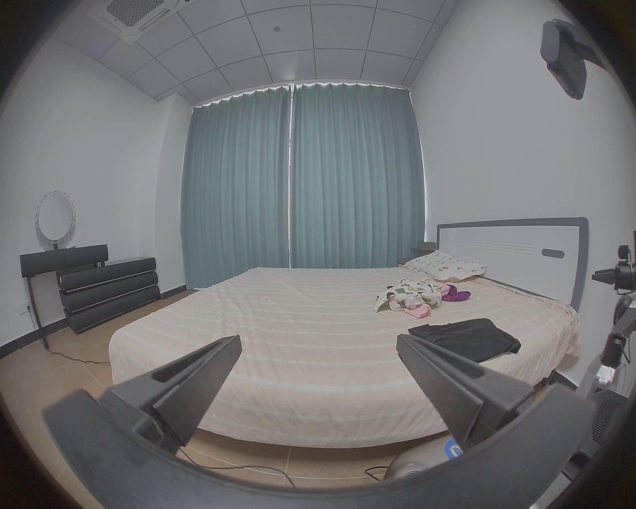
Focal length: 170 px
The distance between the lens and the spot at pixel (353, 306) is 0.77 m.
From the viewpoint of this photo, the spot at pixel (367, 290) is 1.00 m away.
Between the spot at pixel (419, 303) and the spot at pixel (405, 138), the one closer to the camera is the spot at pixel (419, 303).
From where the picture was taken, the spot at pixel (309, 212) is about 2.00 m away.
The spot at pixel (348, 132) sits 1.86 m from the camera.
